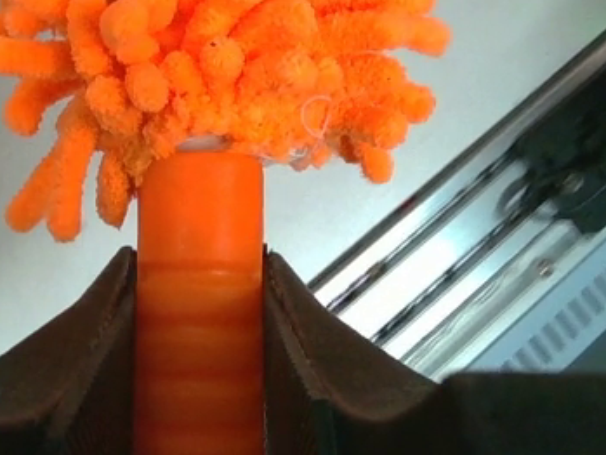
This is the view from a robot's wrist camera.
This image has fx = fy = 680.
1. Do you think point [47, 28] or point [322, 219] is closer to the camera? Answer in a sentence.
Point [47, 28] is closer to the camera.
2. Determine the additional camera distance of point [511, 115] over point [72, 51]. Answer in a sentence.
The gap is 301 mm.
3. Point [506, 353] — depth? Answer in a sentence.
The depth is 410 mm.
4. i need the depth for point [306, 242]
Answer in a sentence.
Its depth is about 380 mm.
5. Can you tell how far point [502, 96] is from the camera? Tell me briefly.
Depth: 415 mm.
